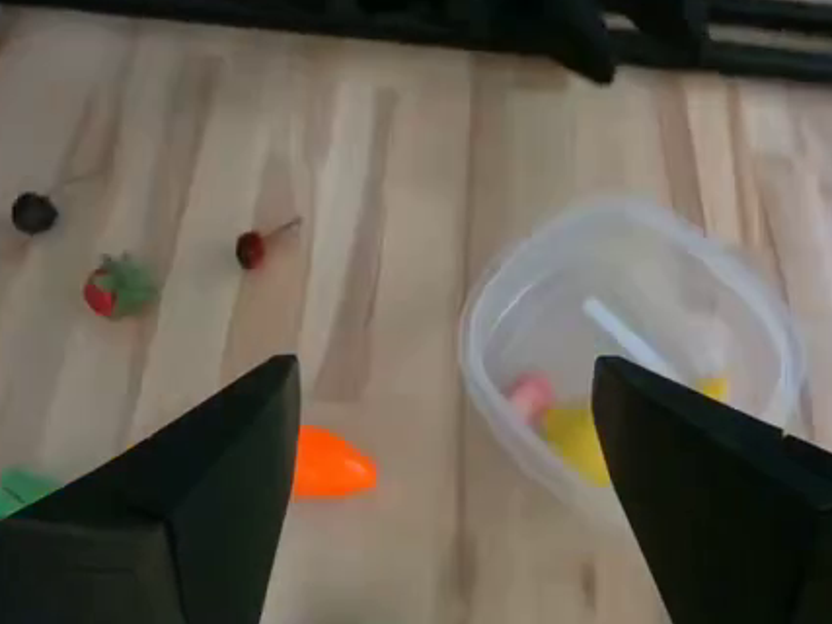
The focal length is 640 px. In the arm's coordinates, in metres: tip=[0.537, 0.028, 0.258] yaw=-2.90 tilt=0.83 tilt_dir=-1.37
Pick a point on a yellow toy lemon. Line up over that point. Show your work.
Yellow toy lemon: pixel (569, 431)
Going straight down, the gripper lands at: (406, 527)
Error right in the picture: about 0.083 m
Error up in the picture: about 0.042 m
Picture right, in the arm's axes = (cos(yaw), sin(yaw)) = (cos(-2.90), sin(-2.90)) = (-0.971, -0.239)
Picture up, in the arm's axes = (-sin(yaw), cos(yaw)) = (0.239, -0.971)
Move = error right * picture right + error up * picture up = 0.083 * (-0.971, -0.239) + 0.042 * (0.239, -0.971) = (-0.071, -0.061) m
New position = tip + move = (0.537, 0.028) + (-0.071, -0.061) = (0.466, -0.033) m
Distance to move = sqrt((-0.071)^2 + (-0.061)^2) = 0.094 m
Lined up before moving (within 0.02 m)? 0.094 >= 0.02, so no
